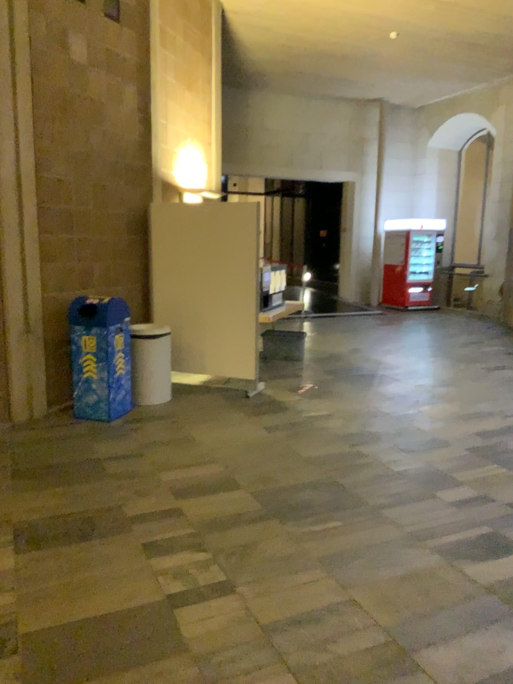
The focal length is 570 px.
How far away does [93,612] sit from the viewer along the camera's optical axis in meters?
2.39

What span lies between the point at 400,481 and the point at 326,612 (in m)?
1.50

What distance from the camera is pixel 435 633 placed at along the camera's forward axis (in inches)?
89.6

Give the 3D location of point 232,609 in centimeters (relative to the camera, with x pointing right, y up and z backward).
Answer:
(-10, -117, -243)

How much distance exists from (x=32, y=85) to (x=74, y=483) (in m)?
3.14

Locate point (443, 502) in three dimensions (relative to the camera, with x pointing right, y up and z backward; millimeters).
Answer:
(1135, -1013, -3449)

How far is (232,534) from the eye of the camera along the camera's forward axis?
3027 millimetres

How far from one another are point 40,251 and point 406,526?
141 inches

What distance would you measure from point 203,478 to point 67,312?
7.01 feet

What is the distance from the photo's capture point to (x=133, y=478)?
3.73m

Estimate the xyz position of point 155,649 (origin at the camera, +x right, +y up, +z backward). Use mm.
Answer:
(-384, -1203, -2184)

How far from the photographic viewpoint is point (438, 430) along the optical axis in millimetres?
4641

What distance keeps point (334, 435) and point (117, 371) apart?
1899 millimetres

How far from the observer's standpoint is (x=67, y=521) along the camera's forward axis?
10.3ft

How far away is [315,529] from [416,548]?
53 centimetres

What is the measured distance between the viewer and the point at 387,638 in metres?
2.24

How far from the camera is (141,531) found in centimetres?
304

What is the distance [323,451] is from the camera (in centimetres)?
424
